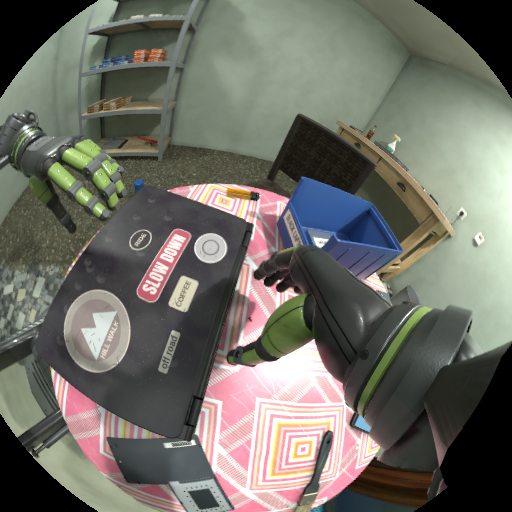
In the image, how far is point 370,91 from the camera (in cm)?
121.8

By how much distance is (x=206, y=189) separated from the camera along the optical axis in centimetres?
38.2

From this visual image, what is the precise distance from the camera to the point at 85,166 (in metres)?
0.098

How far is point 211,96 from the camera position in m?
1.277

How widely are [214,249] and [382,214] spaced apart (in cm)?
206.8

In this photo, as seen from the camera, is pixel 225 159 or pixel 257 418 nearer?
pixel 257 418

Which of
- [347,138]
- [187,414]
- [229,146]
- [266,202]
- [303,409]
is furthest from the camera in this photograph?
[229,146]

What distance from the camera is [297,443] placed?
0.502ft

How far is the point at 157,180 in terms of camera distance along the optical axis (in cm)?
123.3

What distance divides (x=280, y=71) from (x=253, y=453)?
2325 mm

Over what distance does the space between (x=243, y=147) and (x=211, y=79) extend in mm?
909

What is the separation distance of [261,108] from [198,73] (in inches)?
30.44

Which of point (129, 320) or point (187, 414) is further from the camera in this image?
point (129, 320)

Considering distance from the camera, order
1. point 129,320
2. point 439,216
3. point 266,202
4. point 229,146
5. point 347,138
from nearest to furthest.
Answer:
1. point 129,320
2. point 266,202
3. point 439,216
4. point 347,138
5. point 229,146

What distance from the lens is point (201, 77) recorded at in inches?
42.26

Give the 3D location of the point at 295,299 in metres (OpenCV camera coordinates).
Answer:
(0.023, 0.025, 0.100)

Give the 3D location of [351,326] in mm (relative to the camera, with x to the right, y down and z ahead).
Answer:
(40, 29, 65)

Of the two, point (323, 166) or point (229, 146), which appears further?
point (229, 146)

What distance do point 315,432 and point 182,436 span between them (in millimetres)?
192

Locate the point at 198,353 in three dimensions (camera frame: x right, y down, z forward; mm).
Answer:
(-62, 105, 169)

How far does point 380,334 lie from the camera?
0.051 meters

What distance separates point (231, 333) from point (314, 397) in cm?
16.4

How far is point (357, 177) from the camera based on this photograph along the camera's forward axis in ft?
2.034
